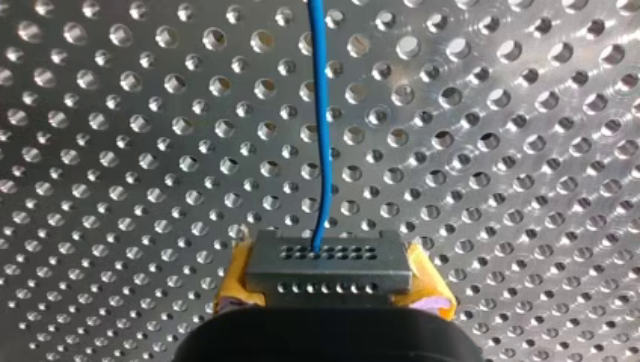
- Report the depth value at the surface at <255, 275>. Use mm.
- approx. 114 mm
- Please report the distance between the lens and the perforated metal table near <113, 151>. Use mm.
- approx. 224 mm
- Range to the grey multi-hole connector near <329, 266>? Use mm.
- approx. 115 mm
- For the surface at <216, 47> and the surface at <52, 291>, which is farther from the camera?
- the surface at <52, 291>
- Give the depth of the surface at <239, 237> relative to the camera. Use mm.
- approx. 247 mm
- If I drew a straight line from the surface at <216, 47> to the grey multi-hole connector near <329, 266>, how long would it be? Use mm.
- approx. 121 mm
- closer to camera: the surface at <337, 166> or the surface at <293, 36>?
- the surface at <293, 36>
- Tell me if the surface at <624, 103> is beyond 110 mm from the camera. (Y/N)
- Y
